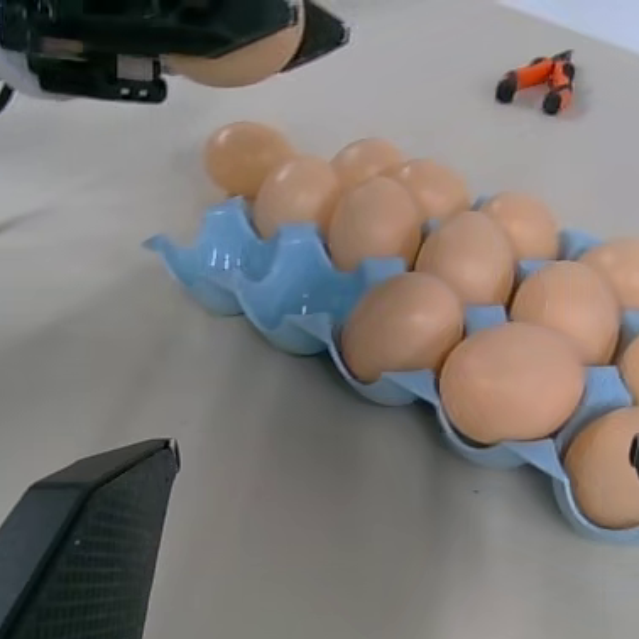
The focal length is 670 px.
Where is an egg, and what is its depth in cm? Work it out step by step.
Position in the image: (511, 384)
Edge pixels: (439, 389), (584, 375)
Apparent size = sqrt((584 - 439)^2 + (389 - 375)^2) = 146 px
True size: about 4.8 cm
Depth = focal length * true size / apparent size = 670 * 4.8 / 146 = 22.0 cm
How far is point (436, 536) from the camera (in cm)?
22.0
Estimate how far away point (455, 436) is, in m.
0.224
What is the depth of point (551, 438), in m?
0.215
